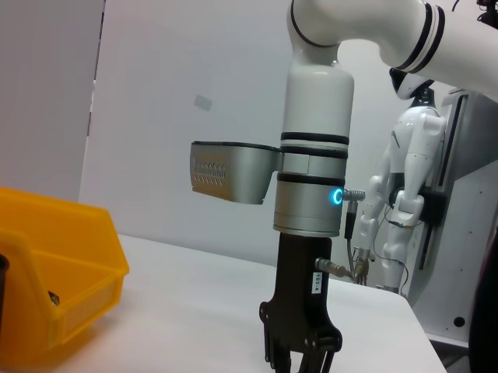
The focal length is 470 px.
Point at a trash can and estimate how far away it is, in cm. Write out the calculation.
Location: (73, 257)
Edge pixels: (64, 200), (64, 357)
Size in the image = 357 - 200 = 157 px
True size ≈ 16.1 cm
Depth = focal length · true size / size in the image = 470 · 16.1 / 157 = 48.2 cm
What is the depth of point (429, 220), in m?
1.95
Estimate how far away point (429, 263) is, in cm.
197.6
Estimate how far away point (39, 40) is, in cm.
74.2
